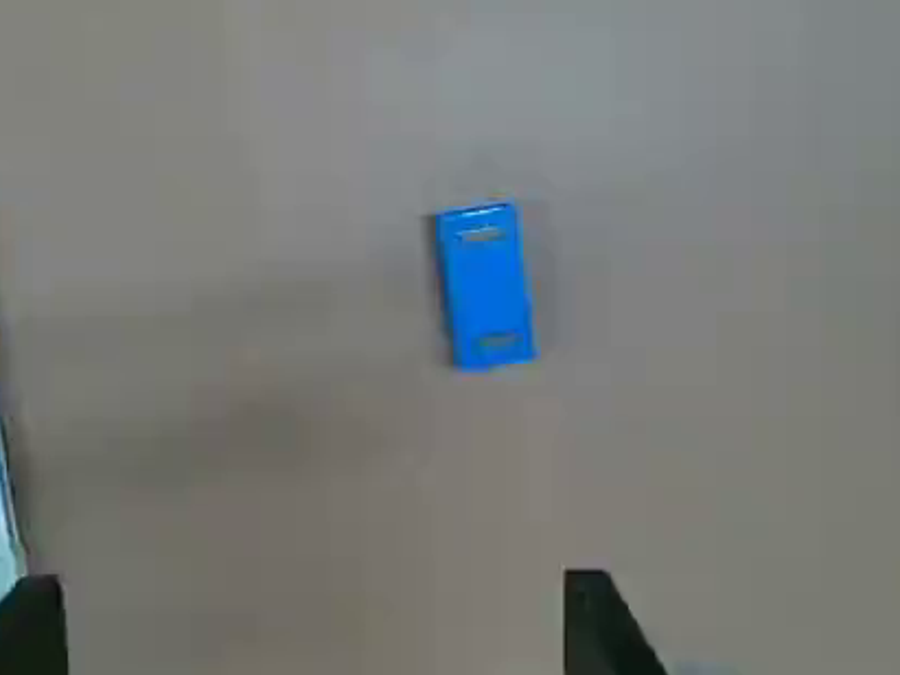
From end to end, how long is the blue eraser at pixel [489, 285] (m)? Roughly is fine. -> Approx. 0.11 m.
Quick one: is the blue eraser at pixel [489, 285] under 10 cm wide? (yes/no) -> Yes.
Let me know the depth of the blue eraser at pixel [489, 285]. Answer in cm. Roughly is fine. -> Approx. 57 cm.
